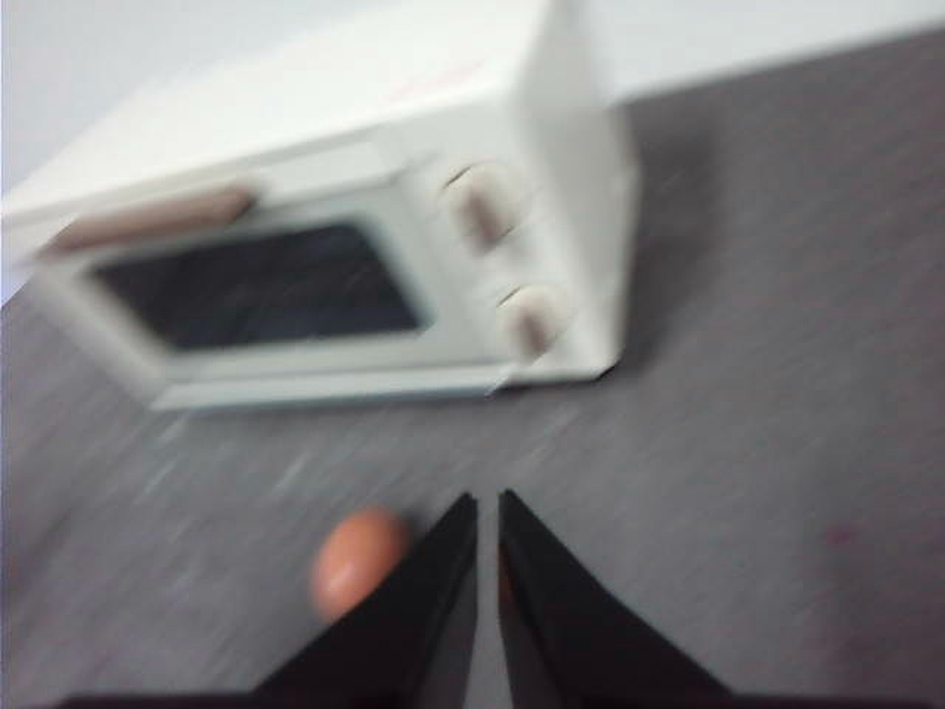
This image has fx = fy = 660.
To point the jaws dead-on at the egg at x=358, y=559, how much should they move horizontally and vertically in the gripper frame? Round it. -> left: 3 in, down: 6 in
Question for the scene: gripper goes 20 in ahead in its facing direction — is the egg at x=358, y=559 still beyond it? (Y/N) -> N
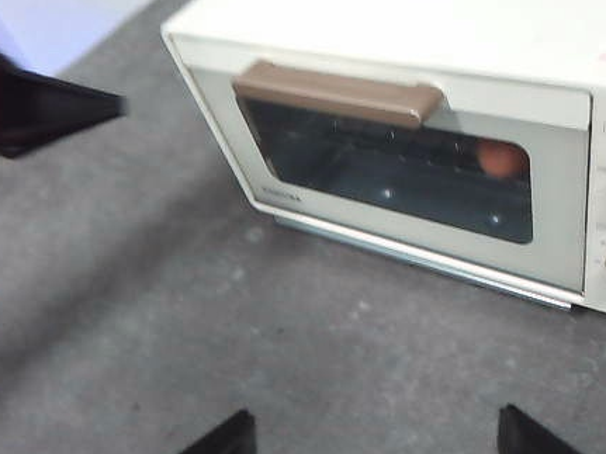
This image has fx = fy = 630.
To point the jaws dead-on at the egg at x=502, y=158, how much should they move horizontally and vertically in the gripper frame? Round it. -> right: 3 in, up: 0 in
Question for the scene: gripper goes 20 in ahead in its facing direction — is the oven at x=475, y=110 still beyond it? (Y/N) -> N
